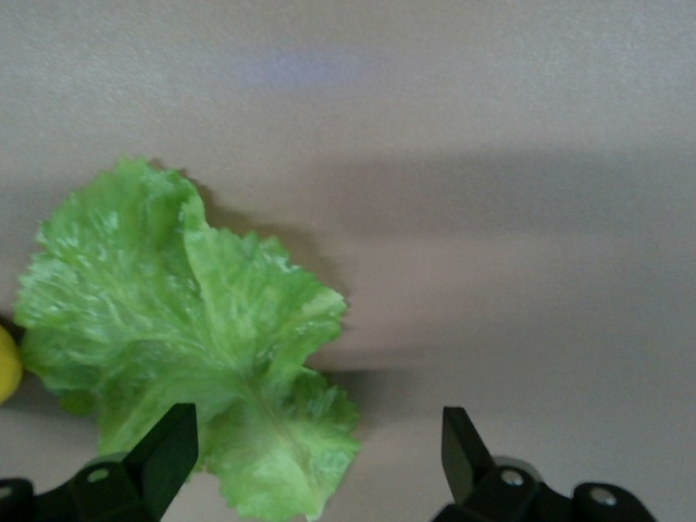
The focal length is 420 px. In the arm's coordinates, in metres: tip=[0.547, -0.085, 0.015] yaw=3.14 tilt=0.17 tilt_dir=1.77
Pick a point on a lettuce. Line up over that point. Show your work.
Lettuce: pixel (150, 309)
Where the gripper would land: (323, 399)
Offset right in the image: about -0.064 m
Offset up in the image: about 0.043 m
Image right, in the arm's axes = (cos(yaw), sin(yaw)) = (cos(3.14), sin(3.14)) = (-1.000, 0.002)
Image up, in the arm's axes = (-sin(yaw), cos(yaw)) = (-0.002, -1.000)
Move = offset right * image right + offset up * image up = -0.064 * (-1.000, 0.002) + 0.043 * (-0.002, -1.000) = (0.064, -0.043) m
Goal = tip + move = (0.547, -0.085) + (0.064, -0.043) = (0.611, -0.128) m
Distance to move = sqrt(0.064^2 + (-0.043)^2) = 0.077 m
Already lined up (within 0.02 m)? 0.077 >= 0.02, so no
